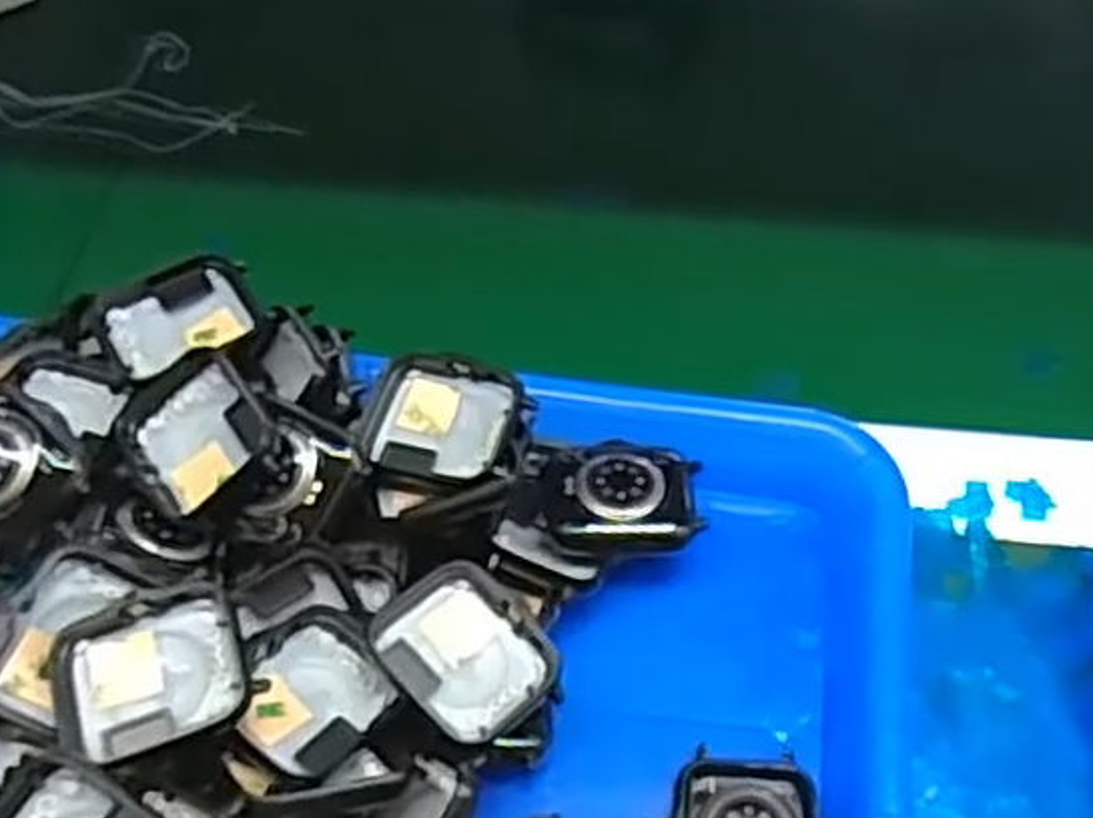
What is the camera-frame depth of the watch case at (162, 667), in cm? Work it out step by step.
Edges: (55, 710), (241, 640)
Physical size across the view ≈ 4.6 cm
Apparent size = √((241 − 55)² + (710 − 640)²) = 199 px
Focal length ≈ 1260 px
Distance from the camera = focal length × physical size / apparent size = 1260 × 4.6 / 199 = 29.1 cm
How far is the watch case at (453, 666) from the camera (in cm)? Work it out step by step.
Edges: (408, 589), (528, 719)
Physical size across the view ≈ 4.5 cm
Apparent size = √((528 − 408)² + (719 − 589)²) = 177 px
Distance from the camera = focal length × physical size / apparent size = 1260 × 4.5 / 177 = 32.0 cm
